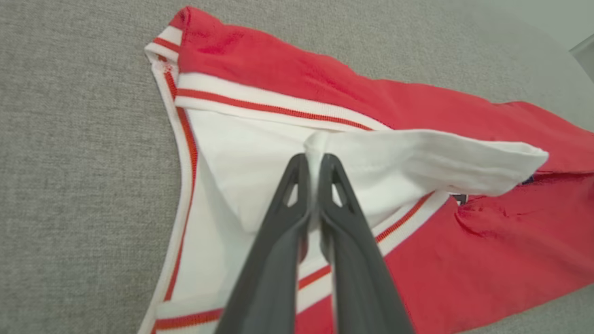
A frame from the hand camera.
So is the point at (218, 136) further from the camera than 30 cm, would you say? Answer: Nope.
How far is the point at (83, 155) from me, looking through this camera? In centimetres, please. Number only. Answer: 13.6
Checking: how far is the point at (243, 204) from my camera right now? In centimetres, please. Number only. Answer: 14.8
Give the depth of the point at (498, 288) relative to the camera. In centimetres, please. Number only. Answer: 20.5
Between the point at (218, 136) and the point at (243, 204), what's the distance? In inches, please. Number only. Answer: 1.4
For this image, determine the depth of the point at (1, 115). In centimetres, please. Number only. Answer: 12.8
